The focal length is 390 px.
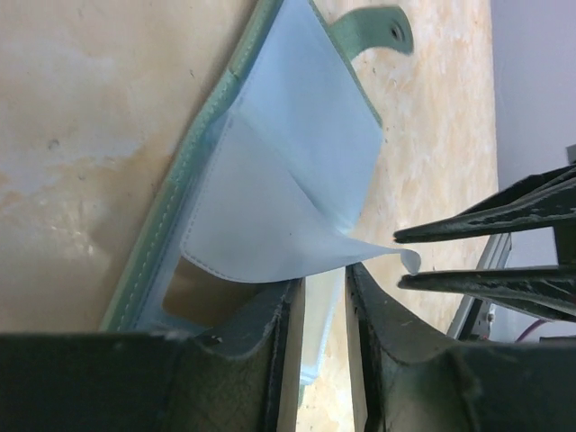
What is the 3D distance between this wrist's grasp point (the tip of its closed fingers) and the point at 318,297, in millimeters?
43

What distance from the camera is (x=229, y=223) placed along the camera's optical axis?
136mm

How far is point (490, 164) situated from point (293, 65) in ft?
1.39

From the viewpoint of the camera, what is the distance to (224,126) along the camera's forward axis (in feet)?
0.44

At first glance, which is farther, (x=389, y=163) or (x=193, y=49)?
(x=389, y=163)

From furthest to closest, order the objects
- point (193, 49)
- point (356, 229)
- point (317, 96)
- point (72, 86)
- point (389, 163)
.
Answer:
point (389, 163), point (356, 229), point (317, 96), point (193, 49), point (72, 86)

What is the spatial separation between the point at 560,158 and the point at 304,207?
0.54 metres

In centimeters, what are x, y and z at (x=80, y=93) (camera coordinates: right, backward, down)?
(-5.3, -10.4, -3.1)

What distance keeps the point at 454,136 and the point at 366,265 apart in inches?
7.80

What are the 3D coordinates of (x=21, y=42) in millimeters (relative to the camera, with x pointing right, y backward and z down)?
(-60, -93, -39)

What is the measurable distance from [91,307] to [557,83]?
0.61 metres

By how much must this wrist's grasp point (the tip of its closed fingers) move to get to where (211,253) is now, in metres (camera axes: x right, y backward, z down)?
(-0.039, 0.019, -0.007)

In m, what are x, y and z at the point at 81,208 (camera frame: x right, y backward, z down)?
(-0.053, -0.105, -0.002)

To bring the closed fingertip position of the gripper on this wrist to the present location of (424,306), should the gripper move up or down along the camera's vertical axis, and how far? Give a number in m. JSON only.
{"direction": "down", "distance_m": 0.056}

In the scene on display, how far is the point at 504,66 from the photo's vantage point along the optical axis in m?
0.53

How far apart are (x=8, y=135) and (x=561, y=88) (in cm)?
61.6

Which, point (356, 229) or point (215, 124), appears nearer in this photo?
point (215, 124)

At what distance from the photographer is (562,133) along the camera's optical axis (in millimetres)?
518

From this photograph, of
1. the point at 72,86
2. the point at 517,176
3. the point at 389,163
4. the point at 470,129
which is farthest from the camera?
the point at 517,176

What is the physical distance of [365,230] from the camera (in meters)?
0.23

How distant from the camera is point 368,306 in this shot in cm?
9.7

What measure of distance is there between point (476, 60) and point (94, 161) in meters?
0.42

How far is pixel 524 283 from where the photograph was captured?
0.392 feet

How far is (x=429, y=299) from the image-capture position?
32.3cm

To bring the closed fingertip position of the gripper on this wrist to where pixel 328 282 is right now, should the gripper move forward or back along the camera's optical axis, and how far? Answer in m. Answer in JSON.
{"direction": "forward", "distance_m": 0.046}

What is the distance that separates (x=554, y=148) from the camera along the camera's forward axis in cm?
53.2

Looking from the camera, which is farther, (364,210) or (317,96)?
(364,210)
